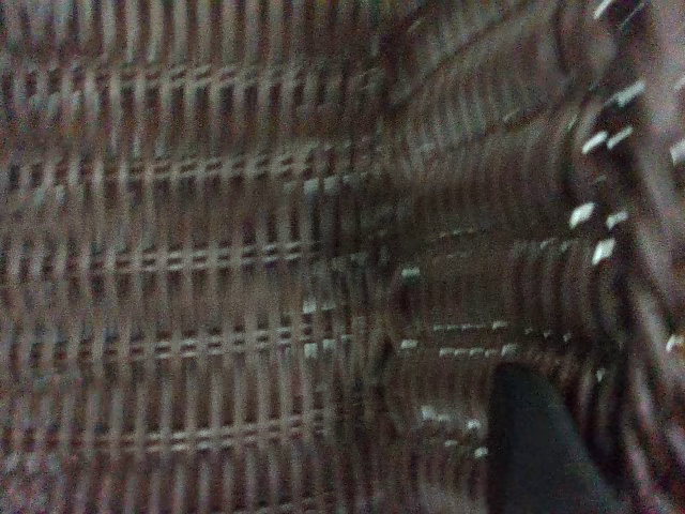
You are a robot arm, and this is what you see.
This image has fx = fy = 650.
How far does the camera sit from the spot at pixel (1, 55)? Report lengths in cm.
Looks like 19.2 centimetres.

